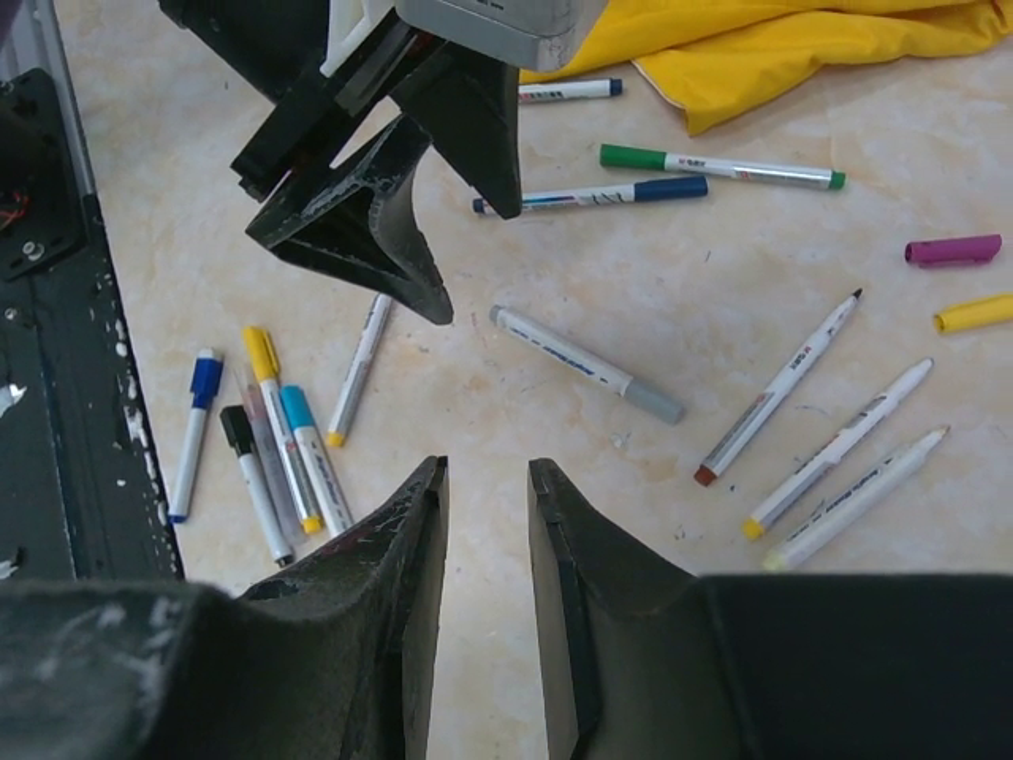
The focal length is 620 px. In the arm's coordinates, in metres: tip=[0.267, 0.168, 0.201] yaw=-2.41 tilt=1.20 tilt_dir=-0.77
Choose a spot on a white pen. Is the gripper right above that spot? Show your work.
White pen: at (880, 407)
Spot straight below the gripper: (565, 537)
Error right in the image ≈ 0.159 m
Error up in the image ≈ 0.057 m
Image right, in the arm's axes = (cos(yaw), sin(yaw)) = (cos(-2.41), sin(-2.41)) = (-0.744, -0.668)
Image up, in the arm's axes = (-sin(yaw), cos(yaw)) = (0.668, -0.744)
Move = error right · image right + error up · image up = 0.159 · (-0.744, -0.668) + 0.057 · (0.668, -0.744) = (-0.080, -0.149) m
Target = tip + move = (0.267, 0.168) + (-0.080, -0.149) = (0.187, 0.019) m
Length of the move = √((-0.080)² + (-0.149)²) = 0.169 m
Lined up (within 0.02 m)? 0.169 ≥ 0.02, so no
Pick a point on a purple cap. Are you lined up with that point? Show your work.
Purple cap: at (961, 252)
Spot straight below the gripper: (565, 537)
Error right in the image ≈ 0.212 m
Error up in the image ≈ 0.137 m
Image right, in the arm's axes = (cos(yaw), sin(yaw)) = (cos(-2.41), sin(-2.41)) = (-0.744, -0.668)
Image up, in the arm's axes = (-sin(yaw), cos(yaw)) = (0.668, -0.744)
Move = error right · image right + error up · image up = 0.212 · (-0.744, -0.668) + 0.137 · (0.668, -0.744) = (-0.066, -0.244) m
Target = tip + move = (0.267, 0.168) + (-0.066, -0.244) = (0.201, -0.076) m
Length of the move = √((-0.066)² + (-0.244)²) = 0.253 m
Lined up (within 0.02 m)? 0.253 ≥ 0.02, so no
